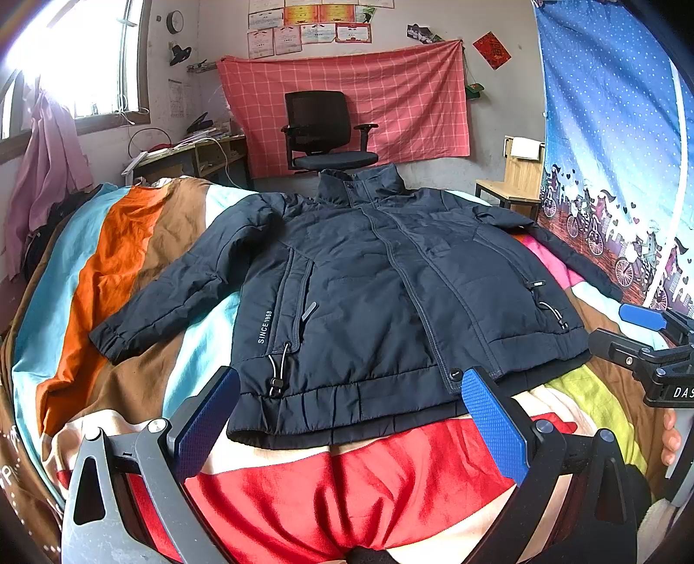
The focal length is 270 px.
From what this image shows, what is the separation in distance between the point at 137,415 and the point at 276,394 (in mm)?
172

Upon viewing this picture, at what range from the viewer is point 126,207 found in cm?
49.5

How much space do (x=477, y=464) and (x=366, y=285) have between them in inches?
8.92

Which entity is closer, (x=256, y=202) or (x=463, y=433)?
(x=463, y=433)

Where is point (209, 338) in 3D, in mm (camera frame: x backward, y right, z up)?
(-303, -177, -57)

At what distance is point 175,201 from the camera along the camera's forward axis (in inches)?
22.10

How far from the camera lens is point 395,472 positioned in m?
0.178

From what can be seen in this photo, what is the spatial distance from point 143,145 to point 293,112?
38.15 inches

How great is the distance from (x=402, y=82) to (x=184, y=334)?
2.151 meters

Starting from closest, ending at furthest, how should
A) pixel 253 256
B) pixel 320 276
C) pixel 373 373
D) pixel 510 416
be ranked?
1. pixel 510 416
2. pixel 373 373
3. pixel 320 276
4. pixel 253 256

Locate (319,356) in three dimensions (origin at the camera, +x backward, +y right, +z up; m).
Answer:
(-0.242, -0.027, -0.059)

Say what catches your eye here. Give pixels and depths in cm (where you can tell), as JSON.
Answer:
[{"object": "dark navy zipped jacket", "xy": [369, 295], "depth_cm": 29.9}, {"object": "colourful blanket", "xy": [130, 243], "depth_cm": 45.3}, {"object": "desk", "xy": [187, 156], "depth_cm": 79.1}, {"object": "red checked cloth", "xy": [369, 96], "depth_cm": 157.1}, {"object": "wooden stool", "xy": [513, 191], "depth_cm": 110.9}, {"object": "blue printed curtain", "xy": [616, 152]}]

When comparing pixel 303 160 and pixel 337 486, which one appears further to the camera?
pixel 303 160

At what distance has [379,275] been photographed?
1.084ft

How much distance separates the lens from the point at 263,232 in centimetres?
43.5

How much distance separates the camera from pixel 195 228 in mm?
510

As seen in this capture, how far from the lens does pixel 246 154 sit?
5.243ft

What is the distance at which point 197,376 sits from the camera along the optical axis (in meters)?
0.257
